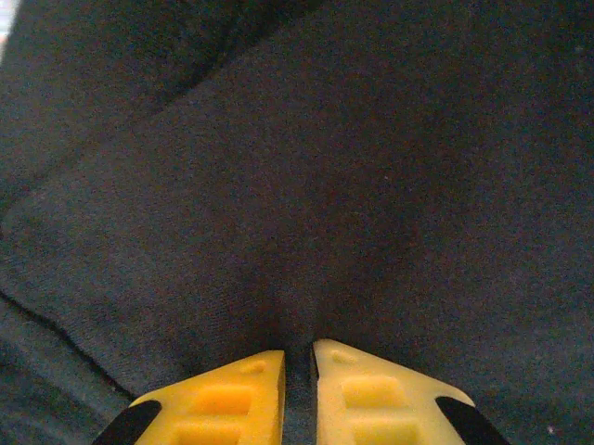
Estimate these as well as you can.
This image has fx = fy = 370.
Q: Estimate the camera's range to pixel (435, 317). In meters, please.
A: 0.087 m.
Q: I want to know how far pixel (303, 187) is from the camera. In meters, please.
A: 0.080 m.
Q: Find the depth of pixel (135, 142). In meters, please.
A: 0.079 m.
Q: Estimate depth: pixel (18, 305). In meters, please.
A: 0.091 m.
